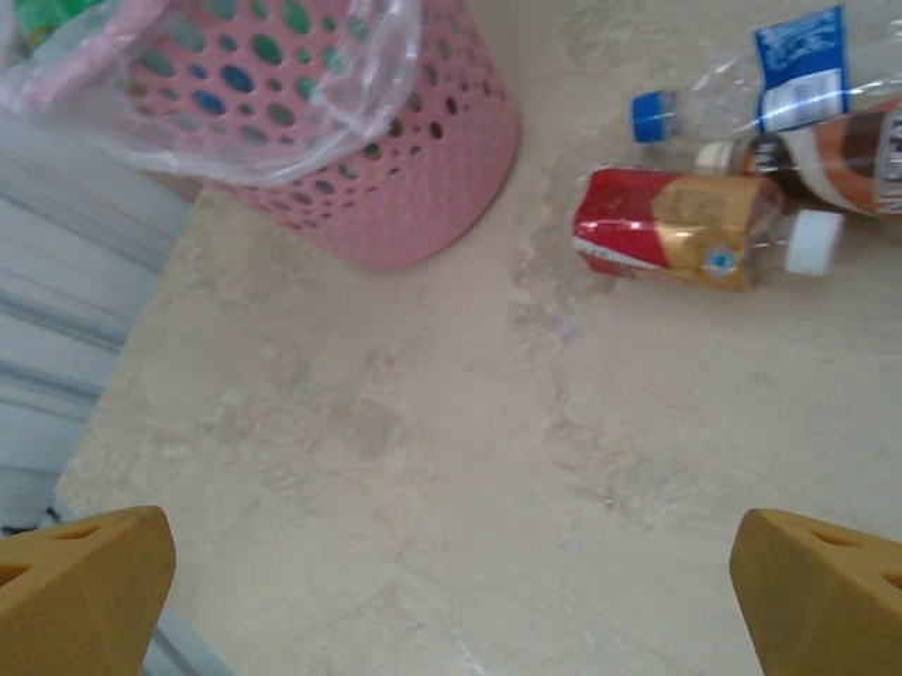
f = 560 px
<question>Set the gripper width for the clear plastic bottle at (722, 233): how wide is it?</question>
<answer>5.4 cm</answer>
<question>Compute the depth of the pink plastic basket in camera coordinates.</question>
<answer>25.8 cm</answer>
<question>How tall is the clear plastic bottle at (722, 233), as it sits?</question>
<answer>5.9 cm</answer>
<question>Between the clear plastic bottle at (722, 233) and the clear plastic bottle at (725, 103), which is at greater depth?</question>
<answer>The clear plastic bottle at (725, 103)</answer>
